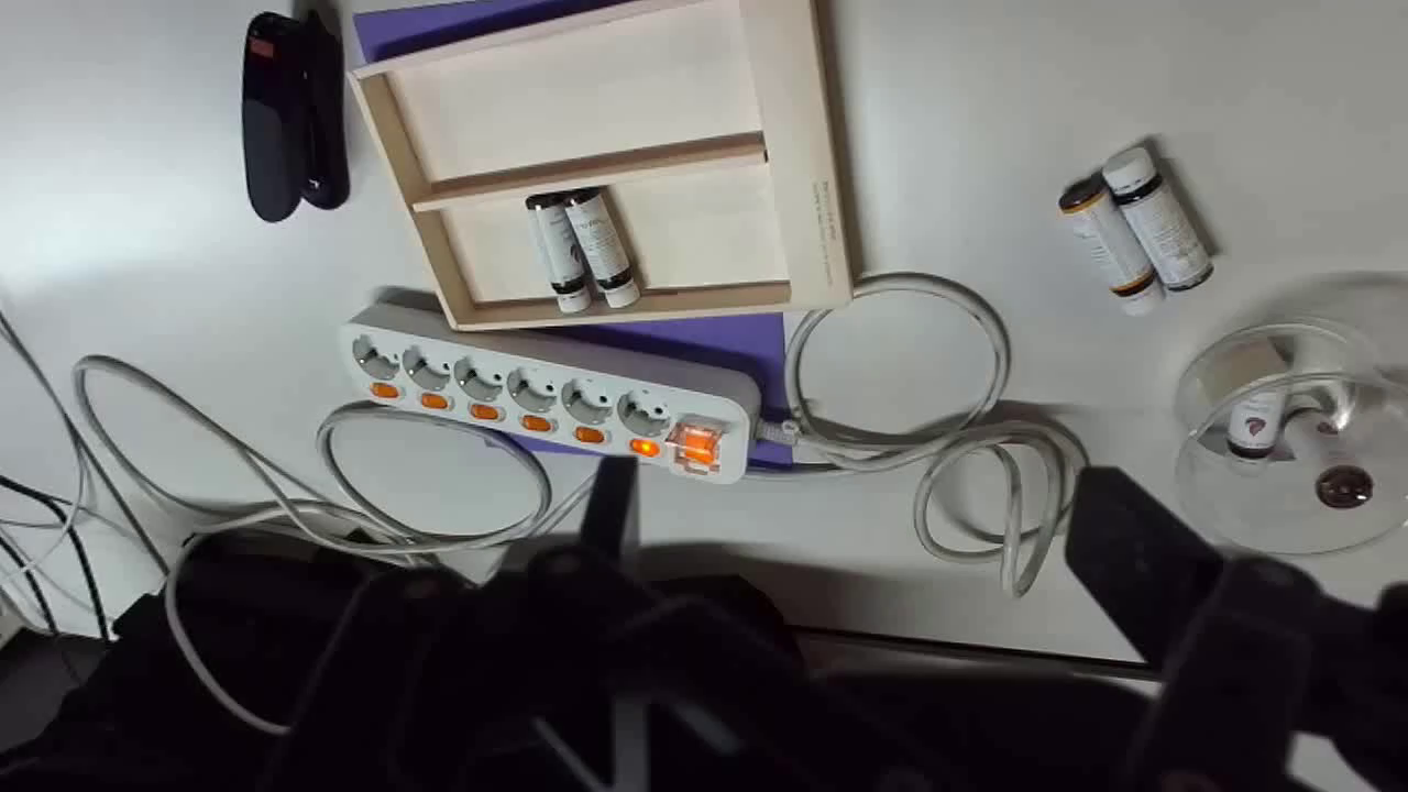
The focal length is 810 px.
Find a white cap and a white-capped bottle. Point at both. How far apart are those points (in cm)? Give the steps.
White cap: at (1126, 172), depth: about 41.1 cm
White-capped bottle: at (1156, 216), depth: about 41.6 cm
Gap in the image plane: about 2.8 cm
Depth gap = 41.6 - 41.1 = 0.5 cm
Straight-line distance = sqrt(gap in the image plane^2 + depth gap^2) = sqrt(2.8^2 + 0.5^2) = 2.8 cm
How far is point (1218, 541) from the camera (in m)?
0.532
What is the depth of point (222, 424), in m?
0.733
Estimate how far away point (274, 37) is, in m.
0.470
